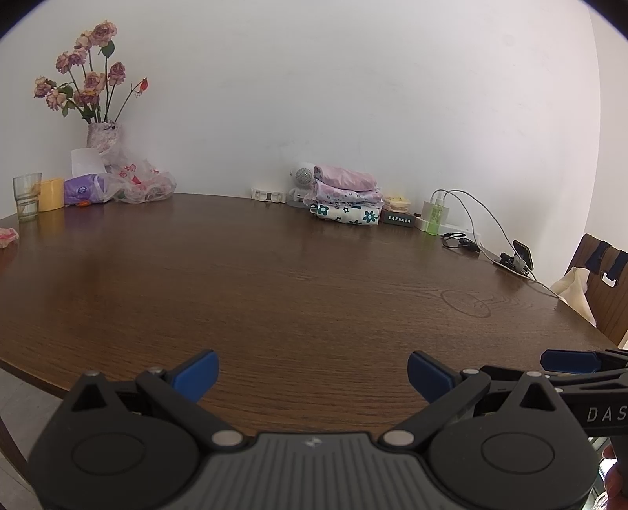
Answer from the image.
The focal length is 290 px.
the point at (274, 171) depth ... 83.3 cm
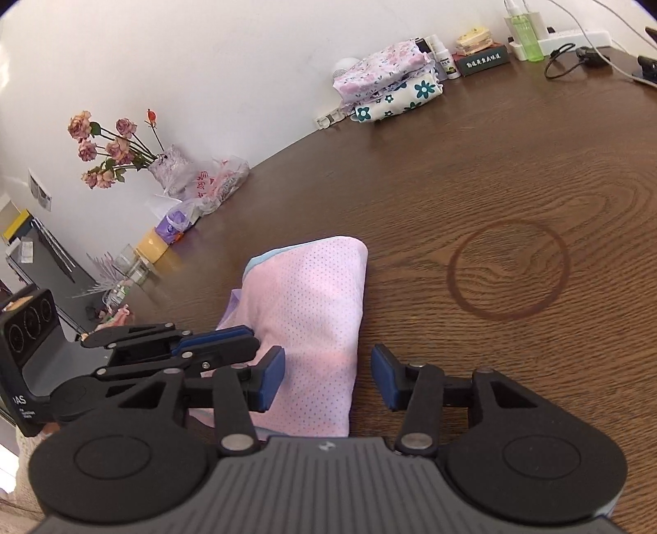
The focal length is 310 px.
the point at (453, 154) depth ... 27.2 cm
